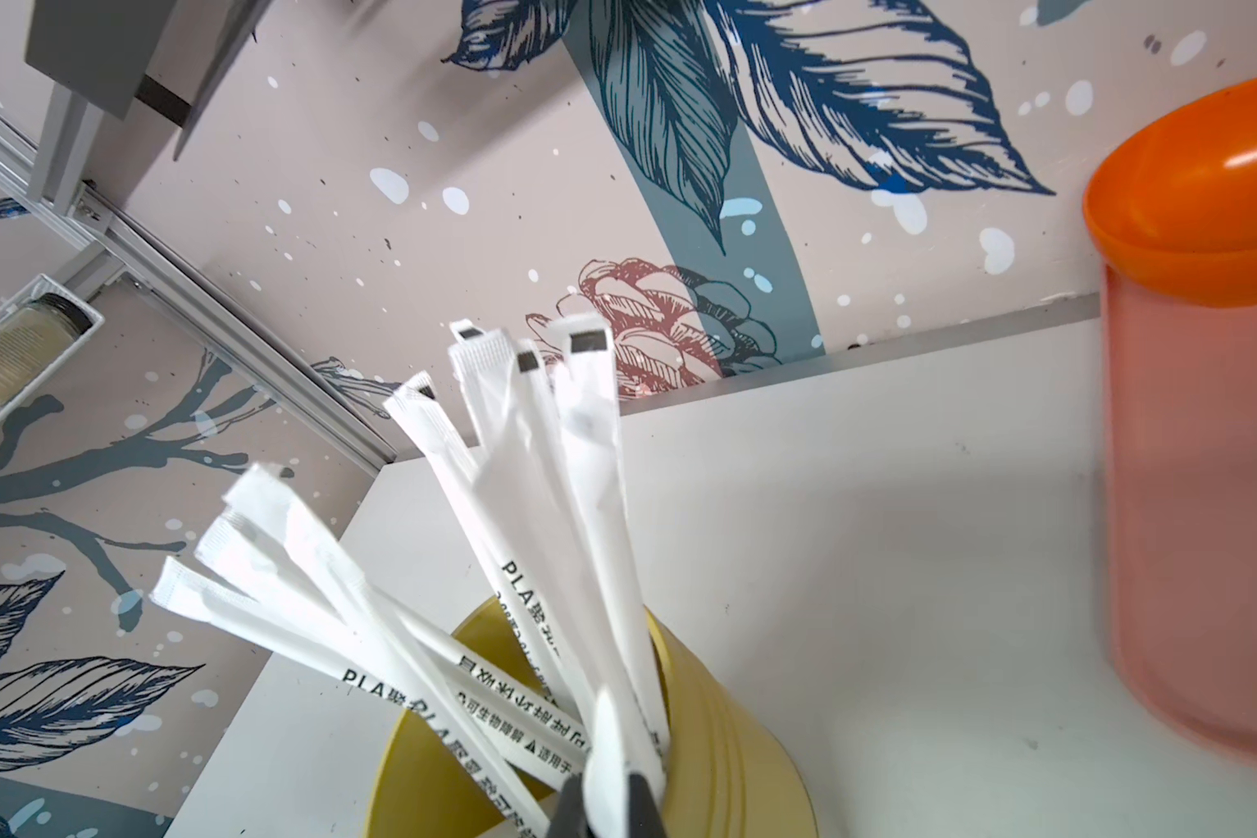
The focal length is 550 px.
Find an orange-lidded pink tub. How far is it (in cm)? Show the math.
Location: (1238, 512)
Edge pixels: (1232, 87), (1232, 749)
Size in the image = 749 - 87 = 662 px
Physical size ≈ 27.8 cm
Depth = focal length · physical size / size in the image = 550 · 27.8 / 662 = 23.1 cm
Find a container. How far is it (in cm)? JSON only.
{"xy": [736, 819], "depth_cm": 14.8}
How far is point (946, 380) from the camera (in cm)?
33.1
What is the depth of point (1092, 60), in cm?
27.2
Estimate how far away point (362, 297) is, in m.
0.587
